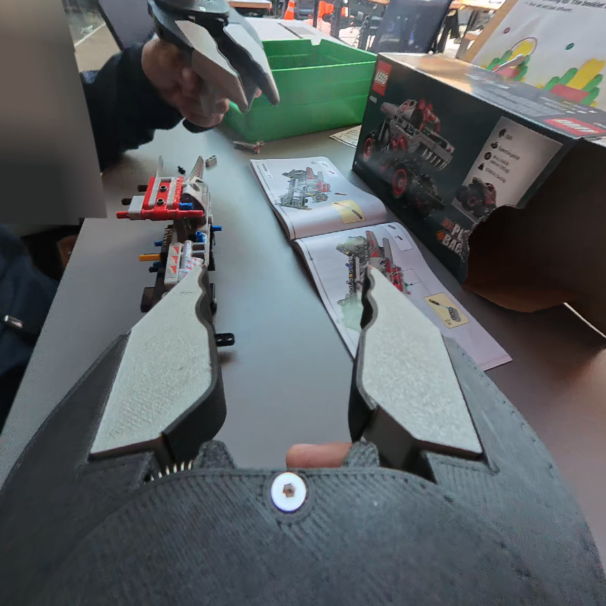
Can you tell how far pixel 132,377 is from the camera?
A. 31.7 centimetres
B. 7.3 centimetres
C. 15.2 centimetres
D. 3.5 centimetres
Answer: B. 7.3 centimetres
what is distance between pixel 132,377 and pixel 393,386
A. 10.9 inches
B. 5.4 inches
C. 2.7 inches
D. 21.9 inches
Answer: C. 2.7 inches
